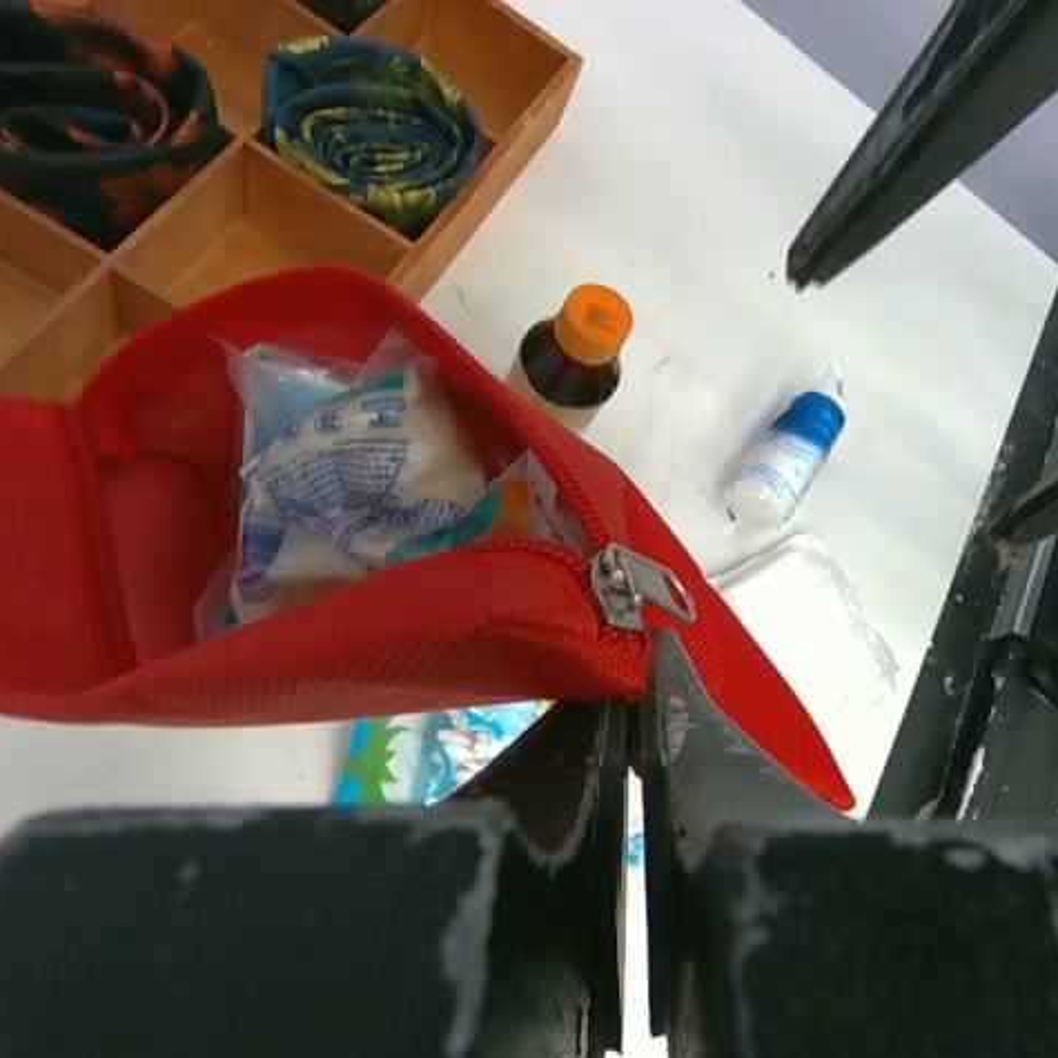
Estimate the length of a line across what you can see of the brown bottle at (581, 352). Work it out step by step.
Real size ≈ 3.8 cm
Opposite edges: (542, 324), (618, 378)
Size in pixels = √((618 − 542)² + (378 − 324)²) = 93 px
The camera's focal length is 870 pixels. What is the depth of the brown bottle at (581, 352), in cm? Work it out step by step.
Distance = focal length × real size / size in pixels = 870 × 3.8 / 93 = 35.5 cm
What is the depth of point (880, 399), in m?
0.527
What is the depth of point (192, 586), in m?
0.179
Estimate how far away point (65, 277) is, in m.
0.340
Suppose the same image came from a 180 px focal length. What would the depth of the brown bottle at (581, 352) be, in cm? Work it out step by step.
Distance = focal length × real size / size in pixels = 180 × 3.8 / 93 = 7.4 cm
